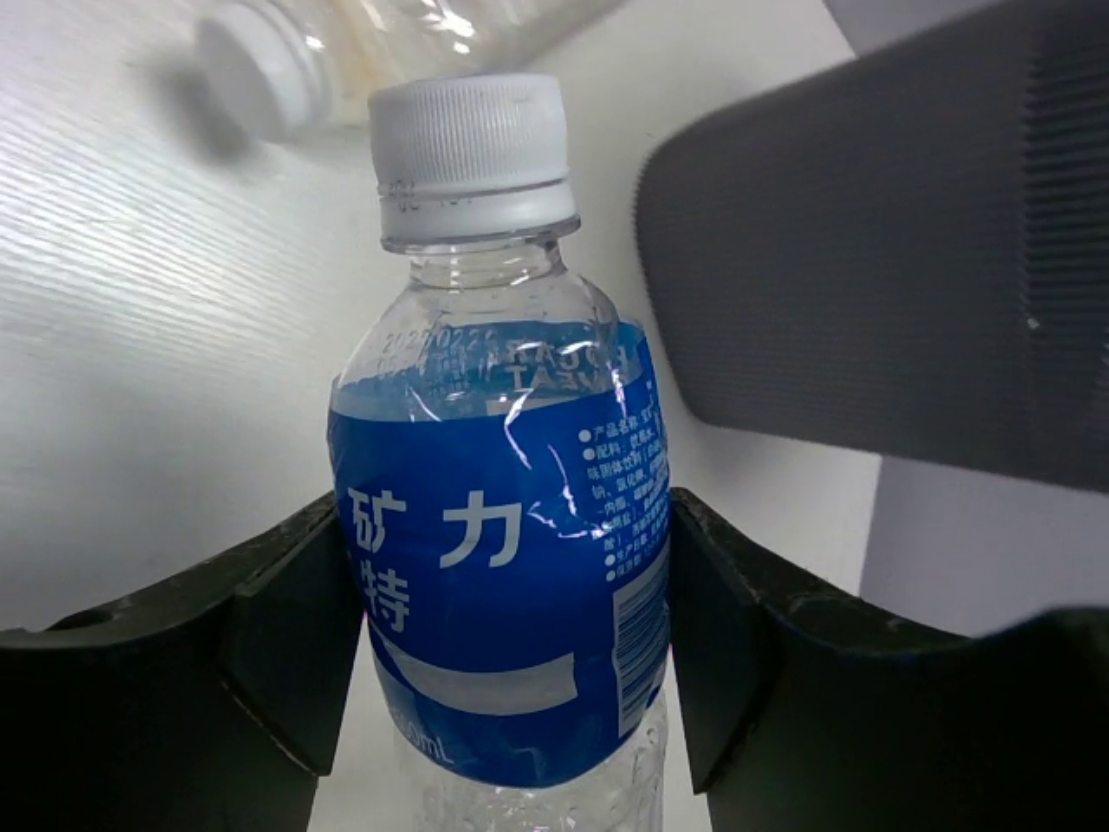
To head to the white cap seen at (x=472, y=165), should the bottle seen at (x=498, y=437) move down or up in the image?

up

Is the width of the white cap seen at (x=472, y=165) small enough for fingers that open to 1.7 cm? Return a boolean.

false

